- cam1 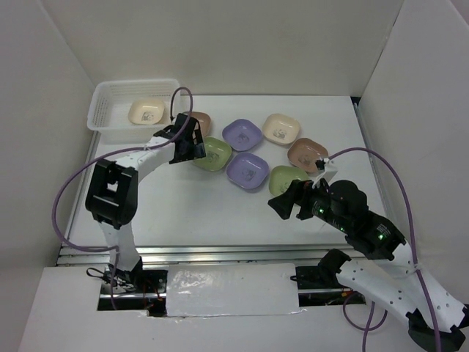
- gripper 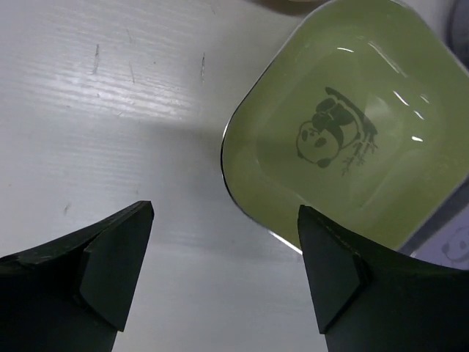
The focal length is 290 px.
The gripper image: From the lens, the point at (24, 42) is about 16.3 cm away.
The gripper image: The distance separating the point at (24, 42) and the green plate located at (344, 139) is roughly 20.6 cm.
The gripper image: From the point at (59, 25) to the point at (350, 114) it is 18.6 cm.
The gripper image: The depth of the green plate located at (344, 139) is 19.8 cm.
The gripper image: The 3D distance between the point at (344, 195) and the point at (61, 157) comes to 19.5 cm.
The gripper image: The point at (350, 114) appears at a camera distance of 19.3 cm.
